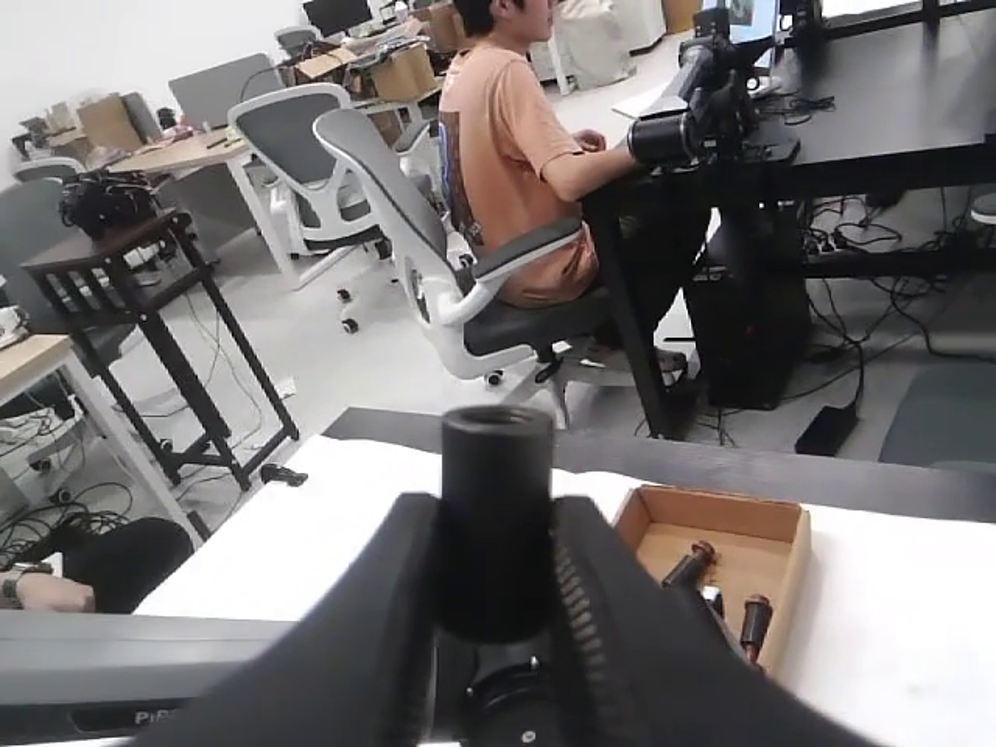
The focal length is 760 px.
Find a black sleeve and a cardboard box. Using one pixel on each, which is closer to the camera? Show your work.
Black sleeve: at (495, 498), depth ≈ 11.3 cm
Cardboard box: at (778, 537), depth ≈ 64.4 cm
Comparison: 11.3 < 64.4
Closer to the camera: black sleeve
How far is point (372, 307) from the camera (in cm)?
328.4
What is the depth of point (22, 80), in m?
4.325
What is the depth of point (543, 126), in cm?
159.1
